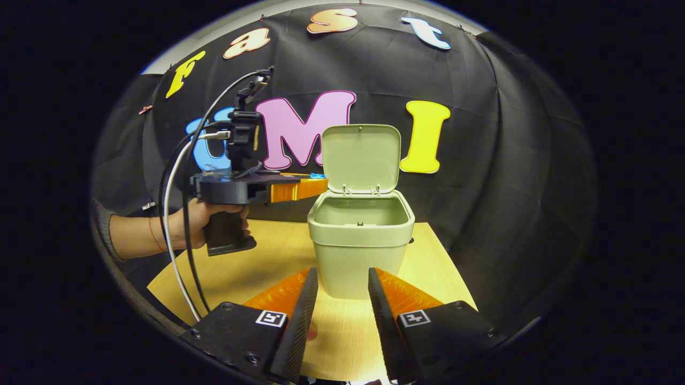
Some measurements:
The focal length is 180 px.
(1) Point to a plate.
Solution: Not in the image.
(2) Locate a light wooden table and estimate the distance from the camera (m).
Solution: (428, 267), 0.472 meters
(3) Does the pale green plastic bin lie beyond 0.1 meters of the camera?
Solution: Yep.
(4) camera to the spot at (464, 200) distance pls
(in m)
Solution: 0.618
